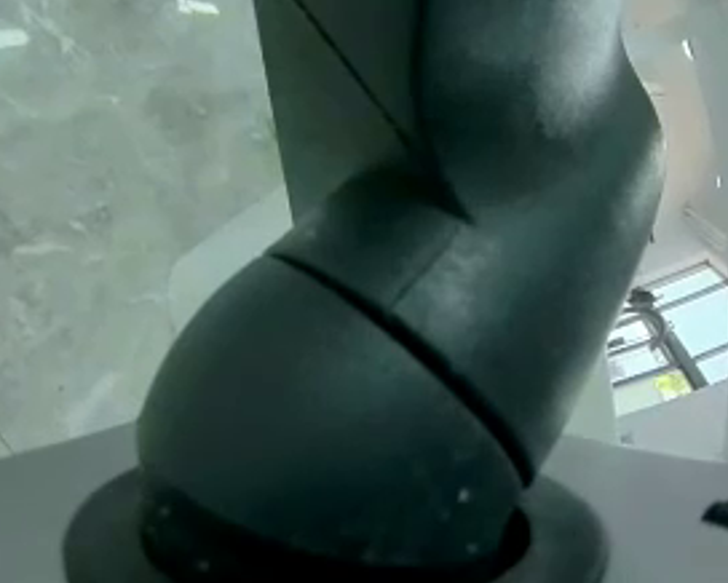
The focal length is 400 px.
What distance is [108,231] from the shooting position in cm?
51.5

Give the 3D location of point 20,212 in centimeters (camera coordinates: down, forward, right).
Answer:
(-7.7, 39.2, -41.8)

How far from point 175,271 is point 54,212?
0.701 feet

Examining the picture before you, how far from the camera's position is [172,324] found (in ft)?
1.968

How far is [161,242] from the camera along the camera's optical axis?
609 millimetres

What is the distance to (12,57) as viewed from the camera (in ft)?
1.237

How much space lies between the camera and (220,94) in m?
0.854

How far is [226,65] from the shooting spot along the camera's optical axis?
2.941 feet

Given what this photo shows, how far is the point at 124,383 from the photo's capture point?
50.1cm

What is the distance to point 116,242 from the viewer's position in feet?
1.730

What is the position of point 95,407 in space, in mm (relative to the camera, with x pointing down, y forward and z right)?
(159, 453, -328)

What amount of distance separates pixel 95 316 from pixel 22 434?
17.4 centimetres

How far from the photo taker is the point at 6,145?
37.6cm

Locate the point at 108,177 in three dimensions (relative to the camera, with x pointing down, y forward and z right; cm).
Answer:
(-15.9, 52.5, -38.5)
